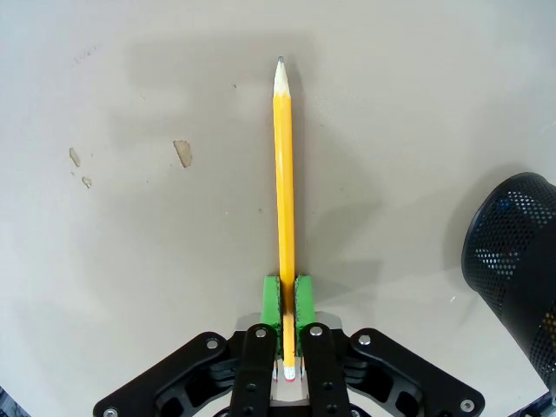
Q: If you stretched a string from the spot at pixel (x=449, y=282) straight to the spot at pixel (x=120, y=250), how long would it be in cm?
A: The vector from the spot at pixel (x=449, y=282) to the spot at pixel (x=120, y=250) has a length of 18.5 centimeters.
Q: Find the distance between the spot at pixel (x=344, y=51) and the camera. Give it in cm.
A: In camera coordinates, the spot at pixel (x=344, y=51) has a depth of 11.7 centimeters.
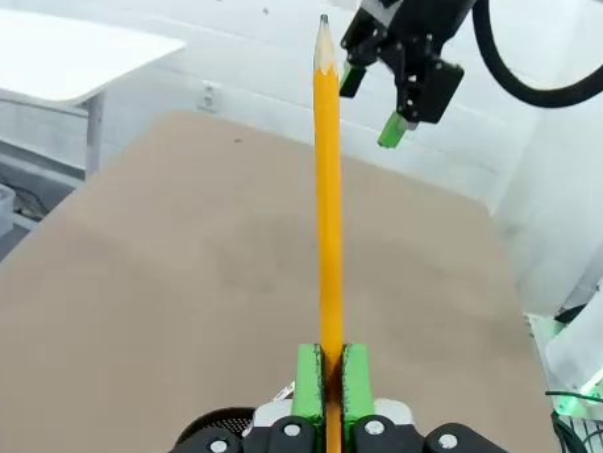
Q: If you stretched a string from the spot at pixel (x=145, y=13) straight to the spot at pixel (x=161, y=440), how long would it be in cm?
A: The vector from the spot at pixel (x=145, y=13) to the spot at pixel (x=161, y=440) has a length of 171.2 centimeters.
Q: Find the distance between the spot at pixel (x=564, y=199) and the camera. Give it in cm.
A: In camera coordinates, the spot at pixel (x=564, y=199) has a depth of 169.1 centimeters.
